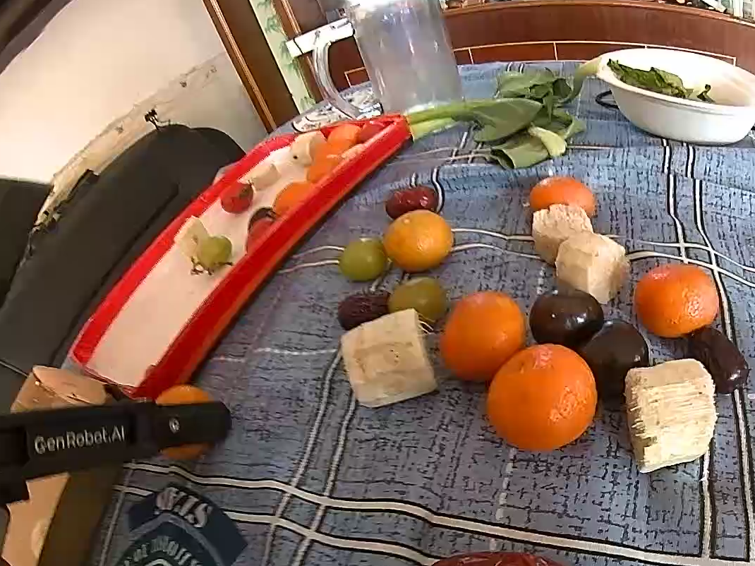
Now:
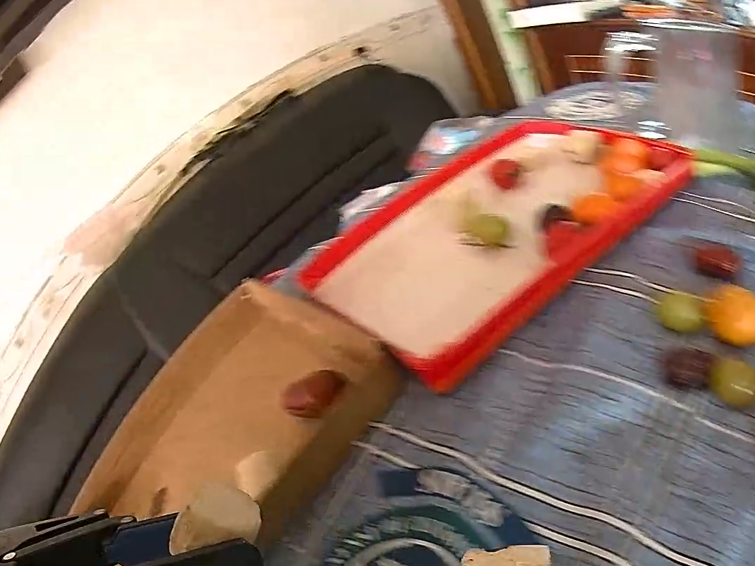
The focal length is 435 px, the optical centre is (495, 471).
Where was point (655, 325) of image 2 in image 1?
[345, 282]
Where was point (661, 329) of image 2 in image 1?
[350, 284]
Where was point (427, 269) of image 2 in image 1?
[167, 309]
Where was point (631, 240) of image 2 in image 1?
[336, 215]
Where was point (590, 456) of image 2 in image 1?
[271, 428]
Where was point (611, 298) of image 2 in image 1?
[305, 275]
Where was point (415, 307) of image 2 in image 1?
[155, 347]
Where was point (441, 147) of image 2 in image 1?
hidden
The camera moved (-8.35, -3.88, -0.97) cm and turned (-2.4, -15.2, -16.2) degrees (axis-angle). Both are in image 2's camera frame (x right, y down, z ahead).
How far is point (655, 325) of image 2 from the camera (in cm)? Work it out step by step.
Match in image 1: (345, 282)
Lens distortion: too large to triangulate
Estimated depth ≈ 22.3 cm
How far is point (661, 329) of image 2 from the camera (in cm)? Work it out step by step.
Match in image 1: (350, 284)
Lens distortion: too large to triangulate
Estimated depth ≈ 22.1 cm
